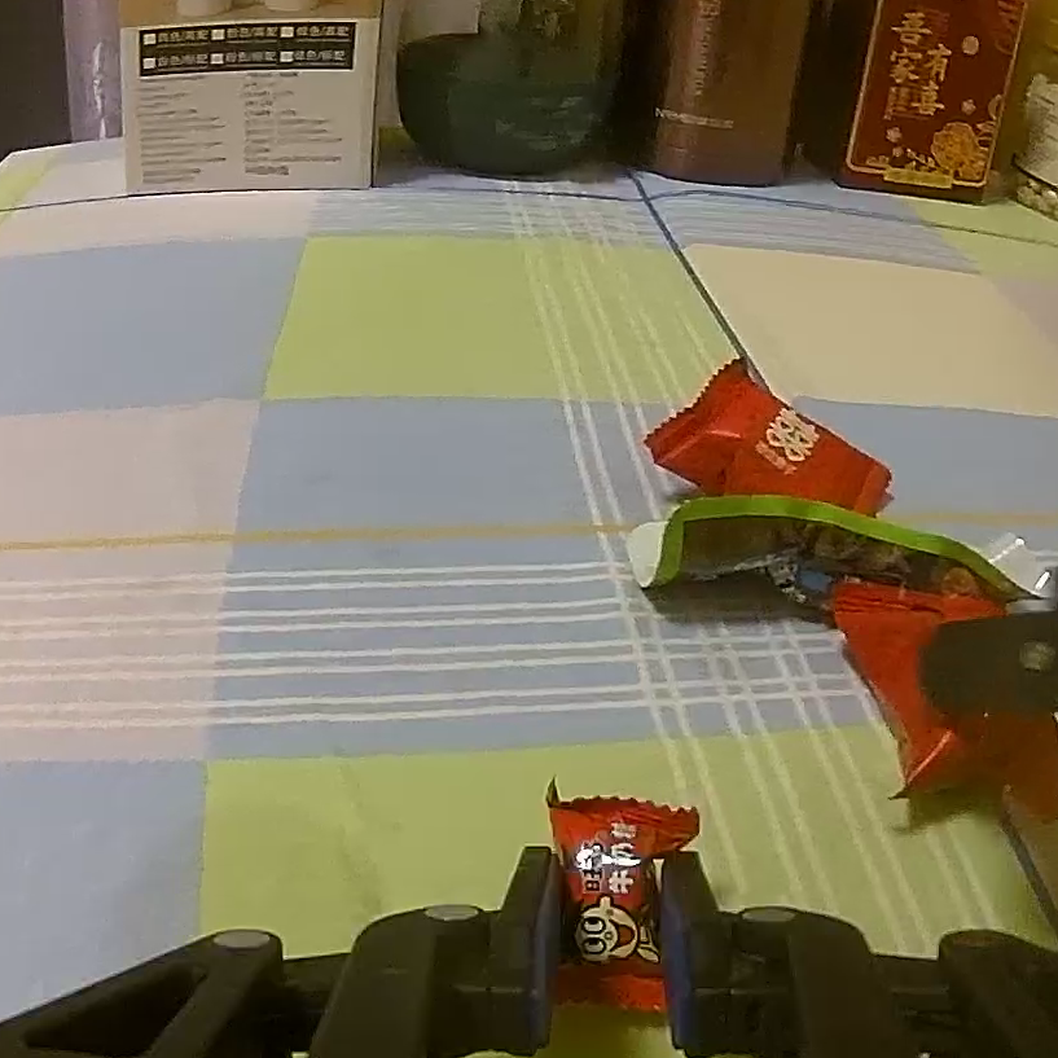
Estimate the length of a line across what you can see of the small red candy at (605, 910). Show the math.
Actual size ≈ 3.4 cm
Opposite edges: (589, 1003), (625, 797)
Size in pixels = √((625 - 589)² + (1003 - 797)²) = 209 px
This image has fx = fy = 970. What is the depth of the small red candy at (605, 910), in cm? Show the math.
Distance = focal length · actual size / size in pixels = 970 · 3.4 / 209 = 15.8 cm
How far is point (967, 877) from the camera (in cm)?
19.7
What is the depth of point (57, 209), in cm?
40.8
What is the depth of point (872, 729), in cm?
22.6
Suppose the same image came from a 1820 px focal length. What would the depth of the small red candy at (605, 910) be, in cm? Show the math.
Distance = focal length · actual size / size in pixels = 1820 · 3.4 / 209 = 29.6 cm
